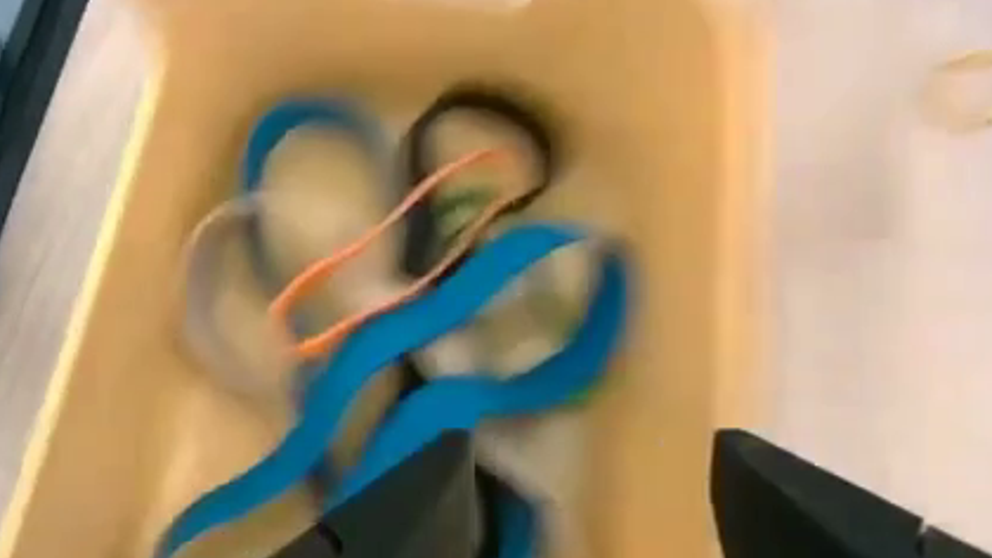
pre-approach gripper alignment for the bin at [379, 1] ... Left: 1.8 in, up: 2.6 in.
axial distance tip to the bin ... 4.7 in.
